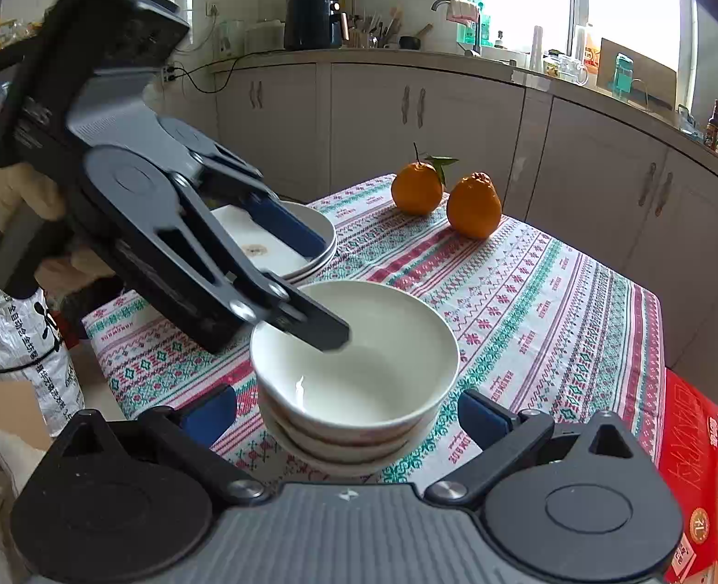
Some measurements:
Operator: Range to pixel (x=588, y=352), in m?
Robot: 0.308m
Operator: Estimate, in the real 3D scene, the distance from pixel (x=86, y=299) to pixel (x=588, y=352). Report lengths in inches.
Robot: 48.1in
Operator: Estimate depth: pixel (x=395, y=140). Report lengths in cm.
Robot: 116.8cm
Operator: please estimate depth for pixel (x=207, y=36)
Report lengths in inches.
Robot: 52.7in
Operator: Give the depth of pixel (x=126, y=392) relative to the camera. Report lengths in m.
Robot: 0.235m
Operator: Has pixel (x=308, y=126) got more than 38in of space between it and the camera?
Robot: yes
